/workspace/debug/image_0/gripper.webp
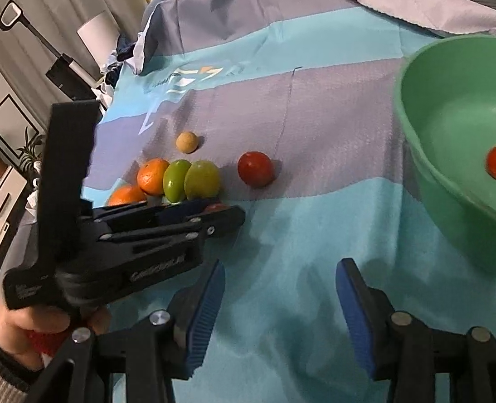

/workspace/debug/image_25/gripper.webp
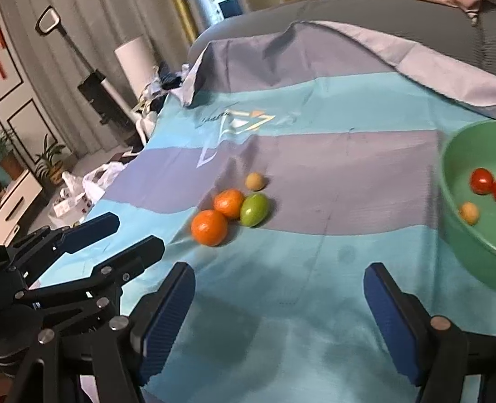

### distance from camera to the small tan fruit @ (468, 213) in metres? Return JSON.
{"value_m": 0.216}

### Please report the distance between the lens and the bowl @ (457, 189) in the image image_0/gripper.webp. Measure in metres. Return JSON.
{"value_m": 0.090}

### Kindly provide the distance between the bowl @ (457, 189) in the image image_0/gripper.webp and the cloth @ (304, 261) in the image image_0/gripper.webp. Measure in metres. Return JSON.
{"value_m": 0.107}

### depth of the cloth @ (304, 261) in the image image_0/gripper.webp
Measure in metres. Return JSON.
{"value_m": 0.175}

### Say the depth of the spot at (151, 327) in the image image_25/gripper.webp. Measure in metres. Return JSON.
{"value_m": 0.076}

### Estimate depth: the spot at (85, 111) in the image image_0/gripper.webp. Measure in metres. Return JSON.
{"value_m": 0.113}

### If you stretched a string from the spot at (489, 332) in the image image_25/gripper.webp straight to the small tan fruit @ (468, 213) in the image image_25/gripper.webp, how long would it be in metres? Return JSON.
{"value_m": 0.125}

